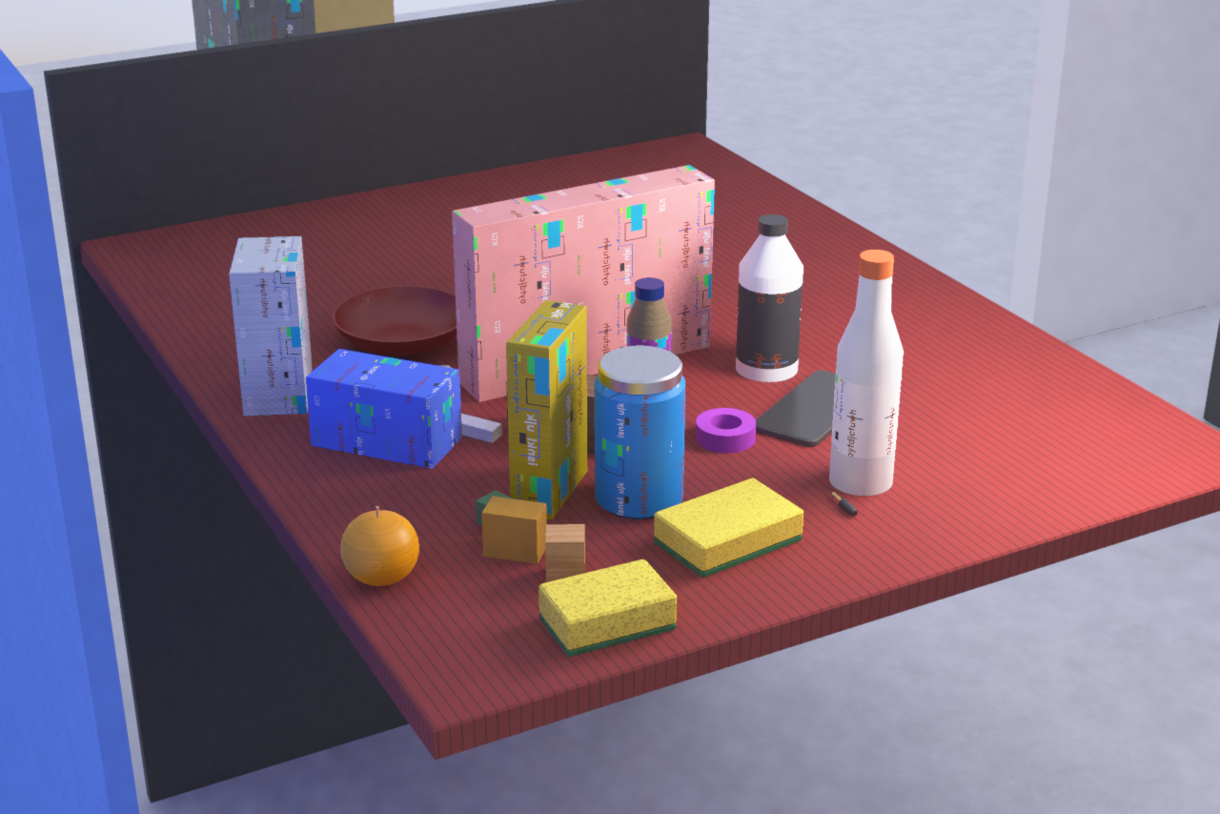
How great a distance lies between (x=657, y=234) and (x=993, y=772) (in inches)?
47.76

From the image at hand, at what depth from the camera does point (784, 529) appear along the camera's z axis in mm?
1661

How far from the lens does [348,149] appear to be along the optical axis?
242.7cm

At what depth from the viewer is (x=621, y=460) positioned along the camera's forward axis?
1682mm

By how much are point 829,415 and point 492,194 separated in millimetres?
743

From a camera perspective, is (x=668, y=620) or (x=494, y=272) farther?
(x=494, y=272)

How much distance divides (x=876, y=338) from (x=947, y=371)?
12.81 inches

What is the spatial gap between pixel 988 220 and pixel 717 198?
244.3cm

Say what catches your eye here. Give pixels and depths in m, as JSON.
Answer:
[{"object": "bottle", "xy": [769, 305], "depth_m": 1.924}]

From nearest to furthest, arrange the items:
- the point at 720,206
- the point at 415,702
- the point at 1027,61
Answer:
the point at 415,702 < the point at 720,206 < the point at 1027,61

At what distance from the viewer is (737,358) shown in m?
1.98

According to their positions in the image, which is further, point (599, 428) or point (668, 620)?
point (599, 428)

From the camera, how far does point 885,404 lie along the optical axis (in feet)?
5.62

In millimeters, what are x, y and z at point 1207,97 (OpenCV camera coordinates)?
(1277, -661, 3985)

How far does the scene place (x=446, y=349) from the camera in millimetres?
2035

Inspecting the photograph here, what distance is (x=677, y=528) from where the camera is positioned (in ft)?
5.38

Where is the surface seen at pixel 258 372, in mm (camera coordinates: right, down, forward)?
(-353, -35, 1873)

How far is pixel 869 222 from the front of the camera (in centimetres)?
472.1
